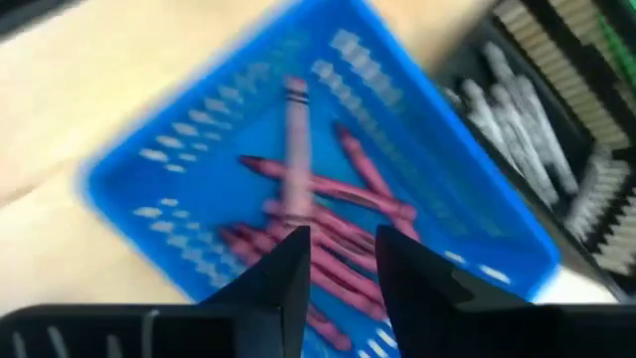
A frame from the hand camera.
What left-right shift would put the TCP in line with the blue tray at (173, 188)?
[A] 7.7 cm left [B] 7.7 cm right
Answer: [A]
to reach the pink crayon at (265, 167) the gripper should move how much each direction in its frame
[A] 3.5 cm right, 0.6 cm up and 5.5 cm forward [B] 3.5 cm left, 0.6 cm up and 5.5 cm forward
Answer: [B]
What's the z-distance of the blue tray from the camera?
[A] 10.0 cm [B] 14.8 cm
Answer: [B]
